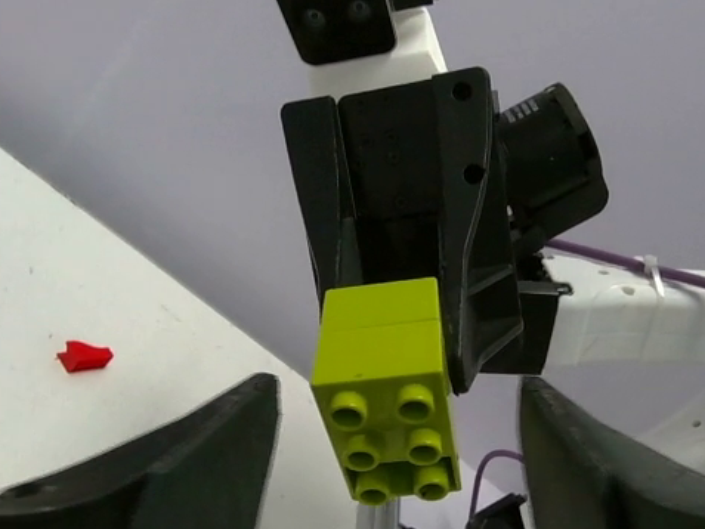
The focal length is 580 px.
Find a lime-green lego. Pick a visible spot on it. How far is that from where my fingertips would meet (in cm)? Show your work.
Where the fingertips would meet: pixel (395, 387), depth ≈ 14.9 cm
Lime-green lego: pixel (379, 376), depth ≈ 13.7 cm
Forward = object depth − fingertip depth = 13.7 − 14.9 = -1.2 cm
Right of the fingertips ≈ -0.3 cm
Down from the fingertips ≈ -0.4 cm
Straight-line distance = √(forward² + right² + down²) = √((-1.2)² + (-0.3)² + (-0.4)²) = 1.3 cm
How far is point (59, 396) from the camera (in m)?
0.41
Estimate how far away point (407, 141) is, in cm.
22.9
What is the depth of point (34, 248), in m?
0.49
